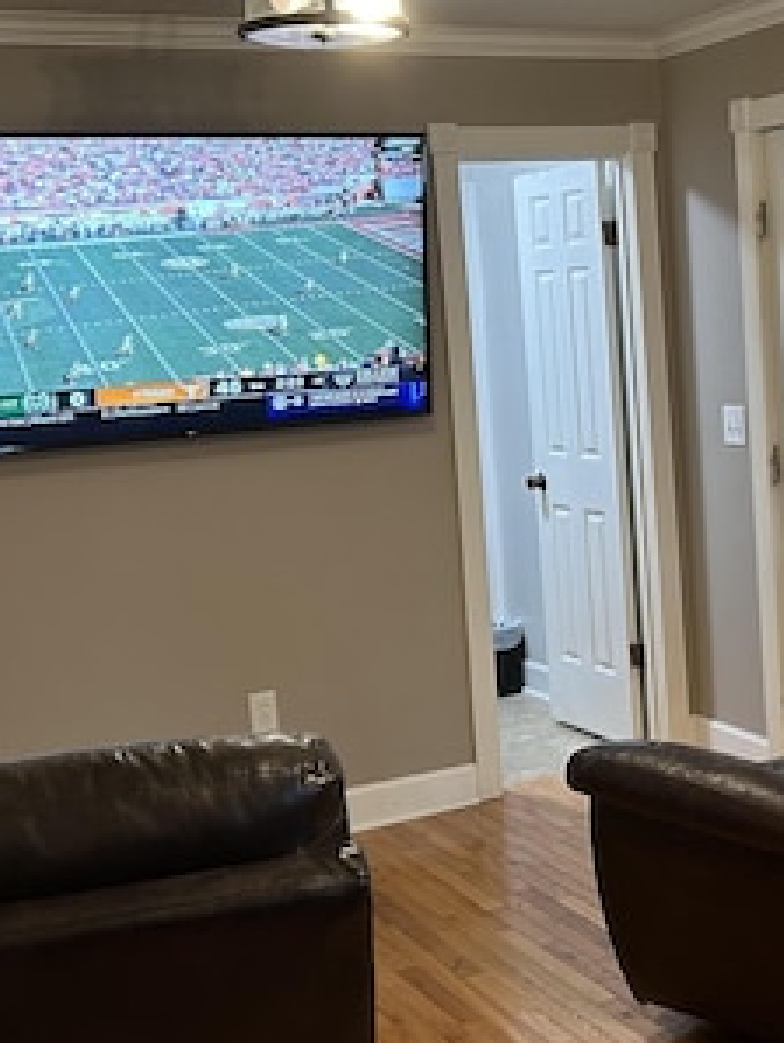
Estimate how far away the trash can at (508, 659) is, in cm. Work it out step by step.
Edges: (508, 620), (513, 695)
Actual size ≈ 29.7 cm
Size in the image = √((513 - 508)² + (695 - 620)²) = 75 px
Focal length ≈ 1660 px
Distance from the camera = focal length · actual size / size in the image = 1660 · 29.7 / 75 = 657.4 cm
